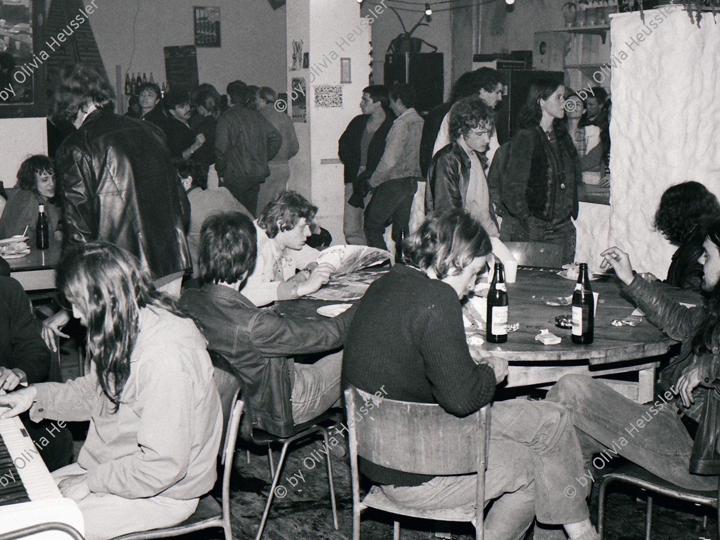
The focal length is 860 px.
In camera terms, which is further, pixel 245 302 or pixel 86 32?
pixel 86 32

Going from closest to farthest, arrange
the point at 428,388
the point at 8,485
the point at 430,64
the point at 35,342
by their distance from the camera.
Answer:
the point at 8,485 → the point at 428,388 → the point at 35,342 → the point at 430,64

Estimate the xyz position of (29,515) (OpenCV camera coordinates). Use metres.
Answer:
(-0.72, 0.53, 1.85)

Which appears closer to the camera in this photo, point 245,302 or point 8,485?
point 8,485

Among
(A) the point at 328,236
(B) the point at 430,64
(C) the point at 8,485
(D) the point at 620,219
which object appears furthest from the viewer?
(B) the point at 430,64

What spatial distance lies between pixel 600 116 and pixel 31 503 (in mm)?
6265

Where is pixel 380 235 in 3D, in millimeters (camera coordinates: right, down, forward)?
(153, -257, 6321)

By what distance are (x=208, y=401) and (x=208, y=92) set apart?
616 centimetres

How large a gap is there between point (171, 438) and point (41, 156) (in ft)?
10.8

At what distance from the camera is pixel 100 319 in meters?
2.20

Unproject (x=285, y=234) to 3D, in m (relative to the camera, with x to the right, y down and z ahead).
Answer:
(-0.33, -0.16, 3.82)

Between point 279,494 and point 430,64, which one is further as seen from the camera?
point 430,64

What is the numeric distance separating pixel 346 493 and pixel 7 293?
154cm

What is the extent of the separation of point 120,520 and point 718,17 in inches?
152

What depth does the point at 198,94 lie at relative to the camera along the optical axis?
7981 mm

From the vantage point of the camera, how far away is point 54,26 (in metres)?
10.3

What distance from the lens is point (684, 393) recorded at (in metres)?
2.70

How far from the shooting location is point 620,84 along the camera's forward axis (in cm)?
479

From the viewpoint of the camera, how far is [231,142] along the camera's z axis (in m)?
7.19

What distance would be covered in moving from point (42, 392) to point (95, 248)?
1.67ft

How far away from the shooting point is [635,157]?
4762 mm

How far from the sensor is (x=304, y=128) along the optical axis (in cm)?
797

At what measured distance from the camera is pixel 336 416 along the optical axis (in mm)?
3151
